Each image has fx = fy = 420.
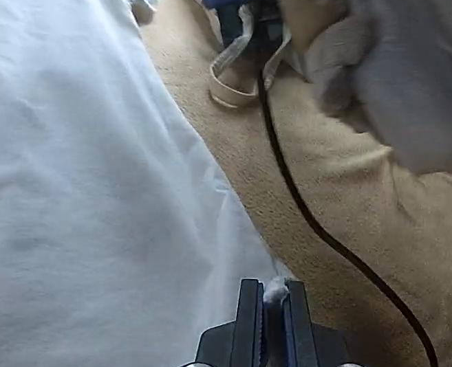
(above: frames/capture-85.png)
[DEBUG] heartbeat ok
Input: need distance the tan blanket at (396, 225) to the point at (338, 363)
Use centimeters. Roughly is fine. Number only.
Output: 19
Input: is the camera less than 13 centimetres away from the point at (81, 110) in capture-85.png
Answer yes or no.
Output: no
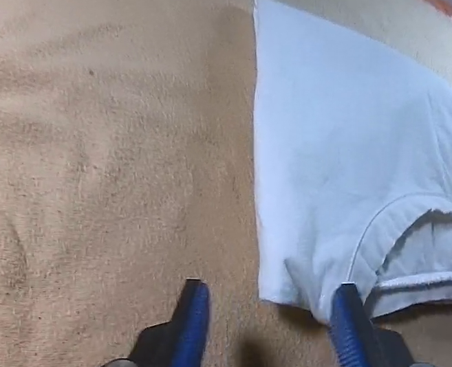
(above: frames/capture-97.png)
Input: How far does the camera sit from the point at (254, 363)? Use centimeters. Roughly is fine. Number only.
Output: 16
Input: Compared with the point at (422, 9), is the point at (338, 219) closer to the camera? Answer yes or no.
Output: yes
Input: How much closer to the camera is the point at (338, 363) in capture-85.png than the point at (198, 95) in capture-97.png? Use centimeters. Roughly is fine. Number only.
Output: 13
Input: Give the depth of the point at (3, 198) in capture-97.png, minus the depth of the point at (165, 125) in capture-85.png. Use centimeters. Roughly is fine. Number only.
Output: -9
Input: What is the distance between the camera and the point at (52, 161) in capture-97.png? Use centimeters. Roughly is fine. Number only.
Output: 16
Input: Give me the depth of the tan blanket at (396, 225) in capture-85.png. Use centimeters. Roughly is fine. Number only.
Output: 25
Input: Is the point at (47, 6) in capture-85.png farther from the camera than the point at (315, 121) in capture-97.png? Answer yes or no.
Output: yes
